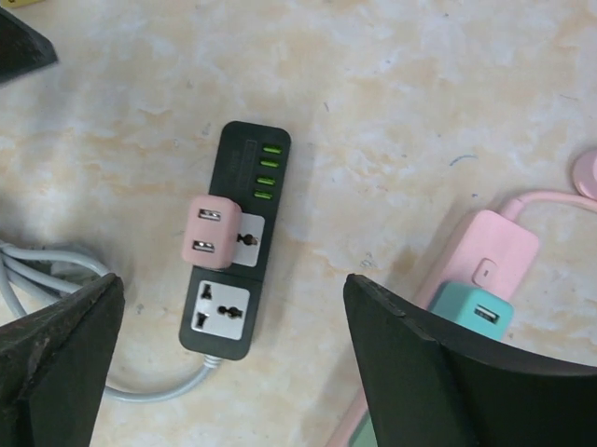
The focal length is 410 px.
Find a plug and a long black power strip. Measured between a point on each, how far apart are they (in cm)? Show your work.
Plug: pixel (215, 211), depth: about 22.6 cm
Long black power strip: pixel (254, 149), depth: about 27.1 cm
Difference across the image: about 4.9 cm
Depth difference = 27.1 - 22.6 = 4.5 cm
Total distance = sqrt(difference across the image^2 + depth difference^2) = sqrt(4.9^2 + 4.5^2) = 6.7 cm
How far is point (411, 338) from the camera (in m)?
0.093
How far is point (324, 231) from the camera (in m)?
0.294
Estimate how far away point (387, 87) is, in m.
0.296
